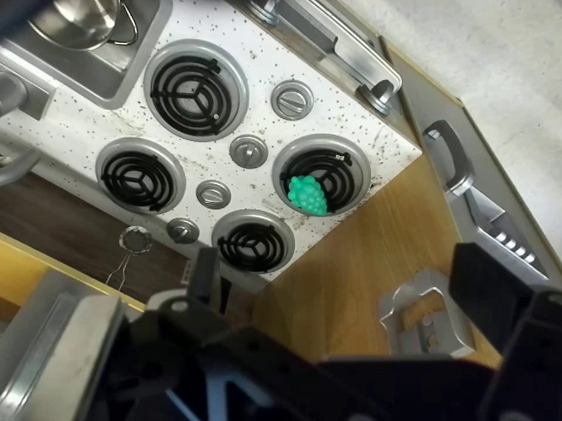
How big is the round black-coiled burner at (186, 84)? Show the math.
True size ≈ 10.4 cm
Endpoints: (177, 57), (204, 135)
Size in the image = sqrt((204 - 177)^2 + (135 - 57)^2) = 83 px
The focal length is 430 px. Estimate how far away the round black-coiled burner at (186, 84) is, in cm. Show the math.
Depth = focal length * true size / size in the image = 430 * 10.4 / 83 = 53.9 cm
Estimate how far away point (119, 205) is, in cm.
68.7
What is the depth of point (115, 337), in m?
0.101
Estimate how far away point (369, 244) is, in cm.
56.0
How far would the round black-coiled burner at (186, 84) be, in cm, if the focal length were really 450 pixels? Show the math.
Depth = focal length * true size / size in the image = 450 * 10.4 / 83 = 56.4 cm
